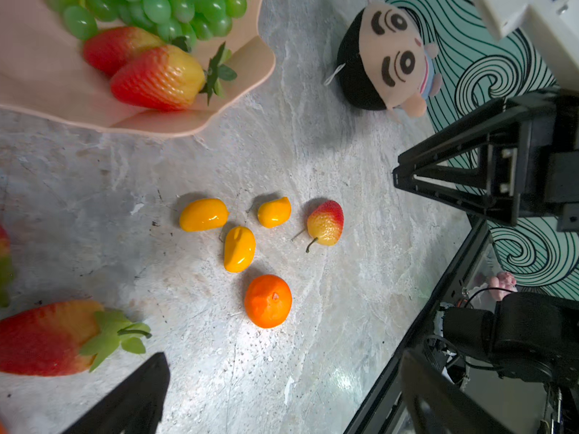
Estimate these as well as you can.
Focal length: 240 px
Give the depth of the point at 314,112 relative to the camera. Approx. 30.8 cm
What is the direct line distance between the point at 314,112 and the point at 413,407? Approx. 29.0 cm
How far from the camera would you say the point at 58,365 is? Approx. 13.0 cm
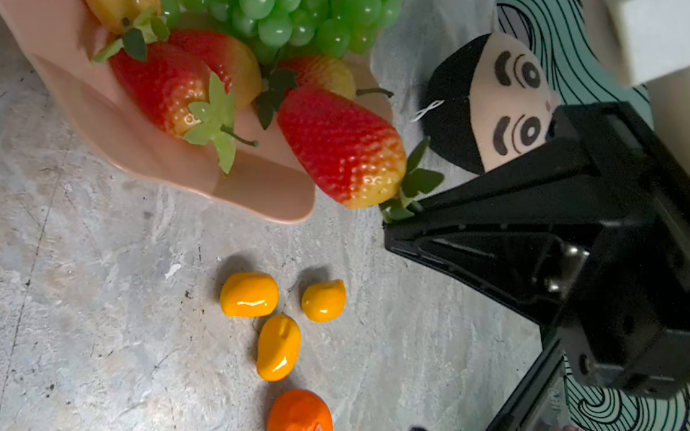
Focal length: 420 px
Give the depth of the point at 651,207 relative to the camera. Approx. 17.4 cm
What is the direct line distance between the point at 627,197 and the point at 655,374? Approx. 6.1 cm
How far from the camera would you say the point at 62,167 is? Approx. 17.1 cm
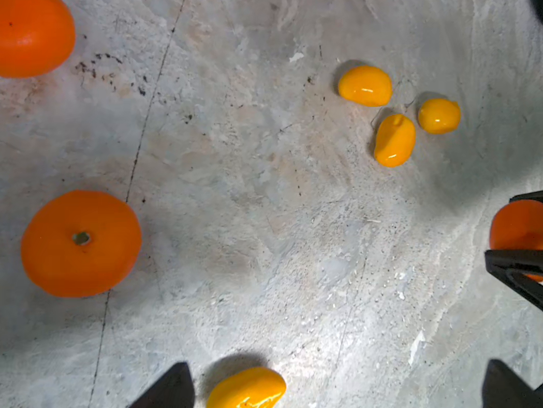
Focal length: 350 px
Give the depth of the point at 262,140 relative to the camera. Approx. 21.4 cm
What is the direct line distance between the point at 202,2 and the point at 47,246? Approx. 14.3 cm
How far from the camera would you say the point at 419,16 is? Approx. 25.9 cm
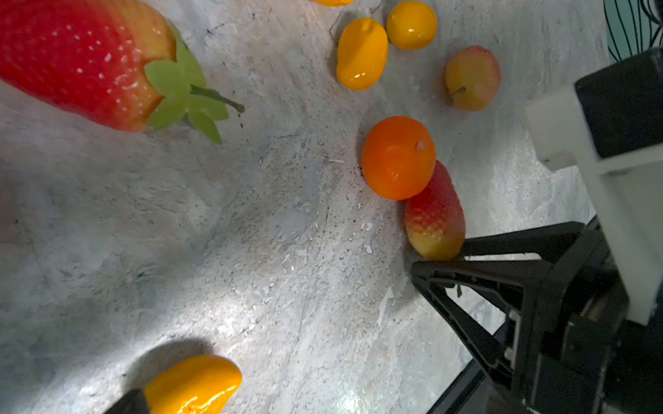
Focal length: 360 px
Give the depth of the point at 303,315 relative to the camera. Approx. 18.4 cm
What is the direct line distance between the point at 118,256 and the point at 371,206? Approx. 13.2 cm
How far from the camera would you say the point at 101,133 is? Approx. 12.7 cm
